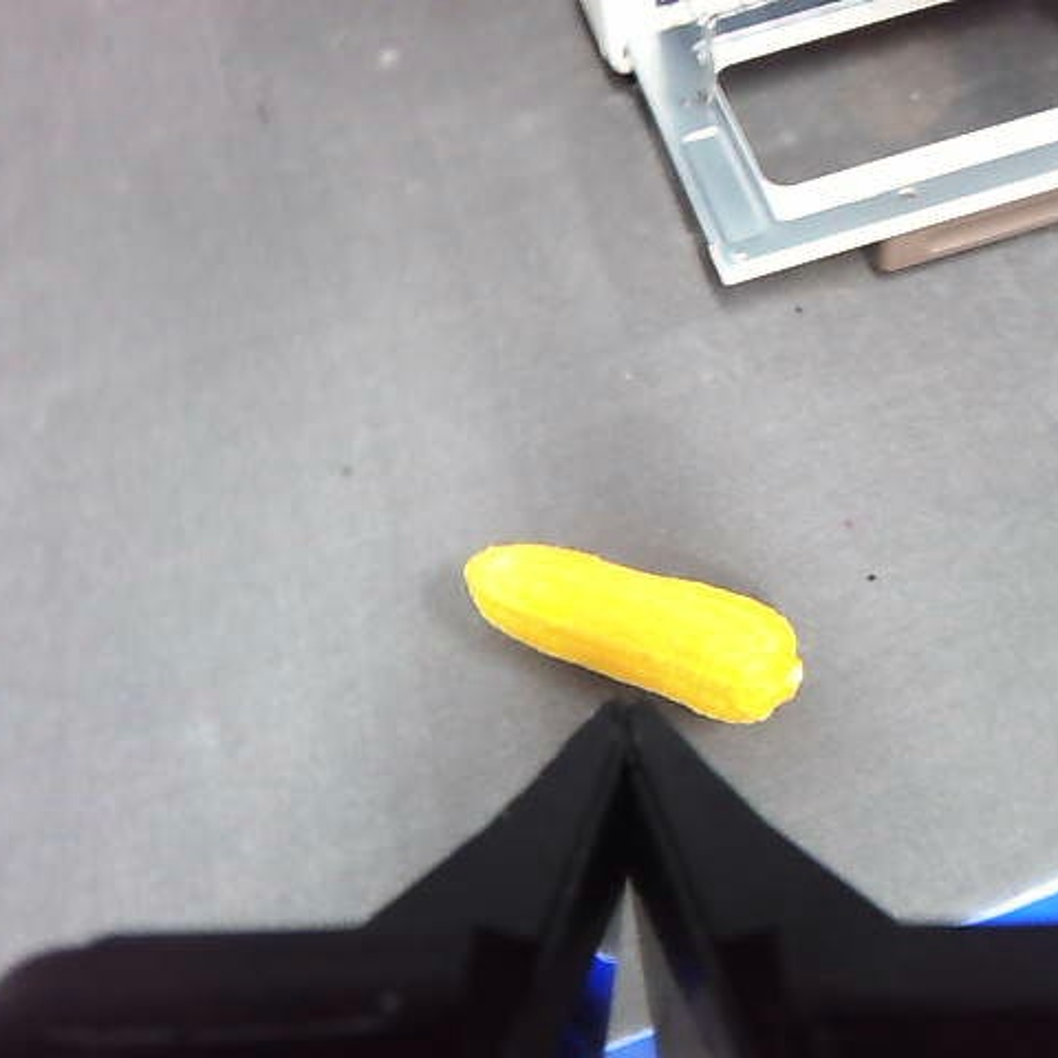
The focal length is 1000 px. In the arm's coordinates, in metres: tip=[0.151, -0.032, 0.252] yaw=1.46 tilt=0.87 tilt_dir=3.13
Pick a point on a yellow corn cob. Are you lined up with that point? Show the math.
Yellow corn cob: pixel (699, 644)
Spot straight below the gripper: (716, 974)
Error right in the image ≈ 0.001 m
Error up in the image ≈ 0.100 m
Image right, in the arm's axes = (cos(yaw), sin(yaw)) = (cos(1.46), sin(1.46)) = (0.111, 0.994)
Image up, in the arm's axes = (-sin(yaw), cos(yaw)) = (-0.994, 0.111)
Move = error right × image right + error up × image up = 0.001 × (0.111, 0.994) + 0.100 × (-0.994, 0.111) = (-0.099, 0.012) m
Target = tip + move = (0.151, -0.032) + (-0.099, 0.012) = (0.052, -0.020) m
Length of the move = √((-0.099)² + 0.012²) = 0.100 m
Lined up (within 0.02 m)? 0.100 ≥ 0.02, so no
